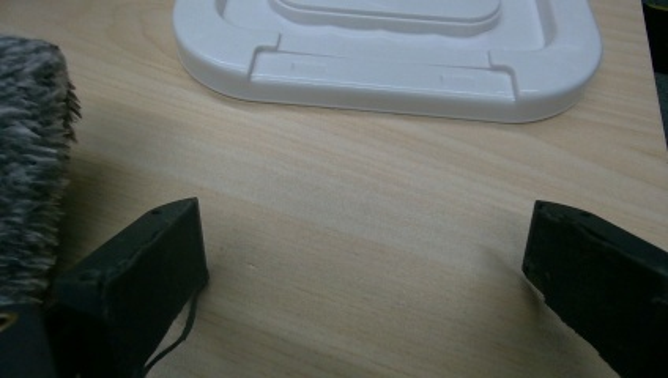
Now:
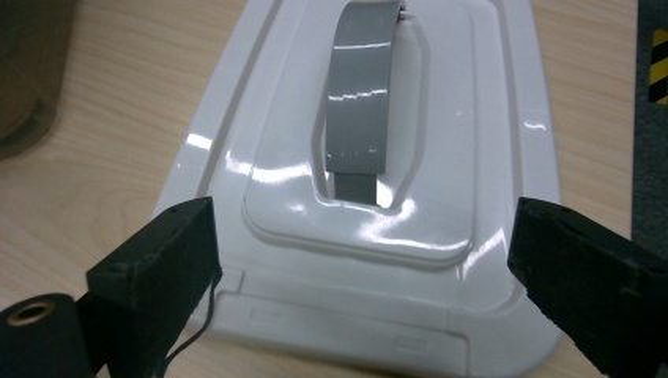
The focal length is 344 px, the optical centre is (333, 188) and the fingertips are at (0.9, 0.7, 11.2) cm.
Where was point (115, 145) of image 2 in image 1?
out of view
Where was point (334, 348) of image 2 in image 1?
[381, 88]
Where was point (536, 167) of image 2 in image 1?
out of view
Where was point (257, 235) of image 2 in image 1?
[285, 15]
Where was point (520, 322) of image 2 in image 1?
[559, 55]
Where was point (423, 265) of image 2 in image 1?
[456, 28]
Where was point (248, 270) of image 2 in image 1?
[282, 38]
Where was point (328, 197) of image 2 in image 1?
out of view
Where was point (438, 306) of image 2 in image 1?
[477, 49]
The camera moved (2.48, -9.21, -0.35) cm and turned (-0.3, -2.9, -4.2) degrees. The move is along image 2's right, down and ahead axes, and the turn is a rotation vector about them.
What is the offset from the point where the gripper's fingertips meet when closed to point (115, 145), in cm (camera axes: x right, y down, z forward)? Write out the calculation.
Same point in image 1: out of view, so can't triangulate
Depth by eye: about 17.2 cm
Right of the camera = (x - centre x) * depth / focal length = (115 - 333) * 17.2 / 344 = -10.9 cm
Down from the camera = (y - centre y) * depth / focal length = (145 - 188) * 17.2 / 344 = -2.1 cm
From the fingertips = (right, down, depth) - fingertips = (-10.9, -2.1, 17.2) - (0.9, 0.7, 11.2) = (-11.8, -2.8, 6.0) cm
Would the fingertips close on that exact spot? no
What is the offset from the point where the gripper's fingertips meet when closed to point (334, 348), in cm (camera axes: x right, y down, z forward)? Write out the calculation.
Same point in image 1: (381, 88)
Lens distortion: small
With the camera's turn undone = (381, 88) rotated by (0.3, 2.9, 4.2) degrees = (406, 90)
Disparity in y = 90 - 348 = -258 px
Pixels from centre = 90 - 188 = -98 px
Depth = (focal length * move down - pixels from centre * move ahead) / disparity = (344 * (-9.21) - (-98) * (-0.35)) / (-258) = (-3168.24 - 34.3) / (-258) = -3202.54 / (-258) = 12.4 cm
Right of the camera = (x - centre x) * depth / focal length = (334 - 333) * 12.4 / 344 = 0.0 cm
Down from the camera = (y - centre y) * depth / focal length = (348 - 188) * 12.4 / 344 = 5.8 cm
From the fingertips = (right, down, depth) - fingertips = (0.0, 5.8, 12.4) - (0.9, 0.7, 11.2) = (-0.9, 5.1, 1.2) cm
Would the fingertips close on that exact spot? no
